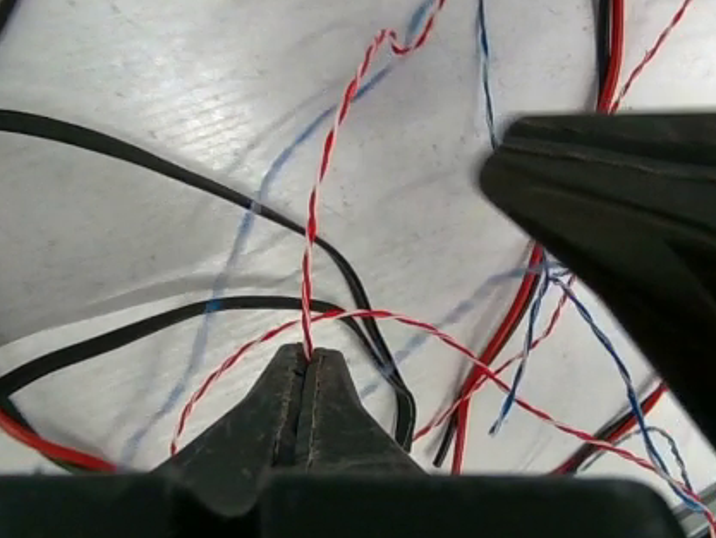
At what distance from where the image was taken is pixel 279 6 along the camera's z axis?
0.157m

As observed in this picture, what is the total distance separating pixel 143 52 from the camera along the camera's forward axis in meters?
0.147

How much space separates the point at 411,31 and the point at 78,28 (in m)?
0.081

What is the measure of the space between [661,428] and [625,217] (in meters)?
0.275

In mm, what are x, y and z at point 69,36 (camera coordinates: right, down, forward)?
(-60, -48, 139)

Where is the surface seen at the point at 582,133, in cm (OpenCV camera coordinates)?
(3.2, -2.0, 9.8)

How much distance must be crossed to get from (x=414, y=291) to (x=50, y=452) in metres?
0.115

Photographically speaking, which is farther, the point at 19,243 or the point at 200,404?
the point at 200,404

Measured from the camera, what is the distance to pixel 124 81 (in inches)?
5.82

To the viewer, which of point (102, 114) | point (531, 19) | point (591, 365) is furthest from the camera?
point (591, 365)

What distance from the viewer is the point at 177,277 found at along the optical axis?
174 millimetres

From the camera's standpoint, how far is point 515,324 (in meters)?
0.241

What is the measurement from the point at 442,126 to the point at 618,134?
100 millimetres

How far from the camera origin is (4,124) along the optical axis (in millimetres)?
137

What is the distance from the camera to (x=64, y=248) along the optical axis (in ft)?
0.517

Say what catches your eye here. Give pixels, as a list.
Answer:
- pale blue-grey cable (488,59)
- pale pink twisted cable (311,234)

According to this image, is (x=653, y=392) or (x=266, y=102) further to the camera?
(x=653, y=392)

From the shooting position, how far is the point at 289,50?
16.2 centimetres
